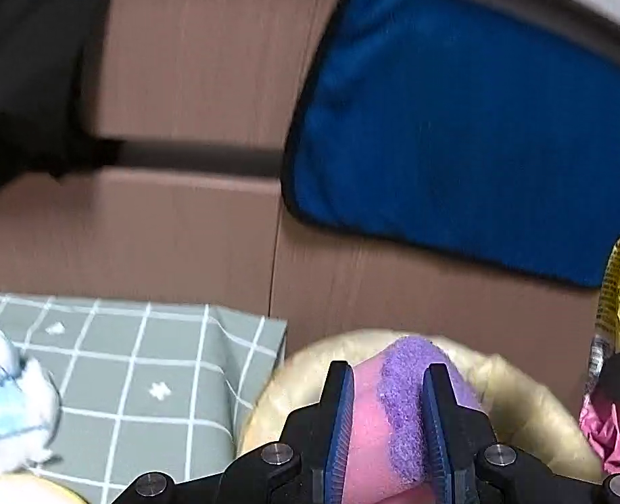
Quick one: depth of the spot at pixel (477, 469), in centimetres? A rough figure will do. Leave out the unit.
7
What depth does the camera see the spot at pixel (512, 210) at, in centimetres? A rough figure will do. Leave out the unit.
30
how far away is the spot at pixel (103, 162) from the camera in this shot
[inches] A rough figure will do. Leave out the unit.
11
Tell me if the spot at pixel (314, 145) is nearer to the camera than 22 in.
yep
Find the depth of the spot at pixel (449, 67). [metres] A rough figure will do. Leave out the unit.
0.24
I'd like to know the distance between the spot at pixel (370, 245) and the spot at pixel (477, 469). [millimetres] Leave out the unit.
255
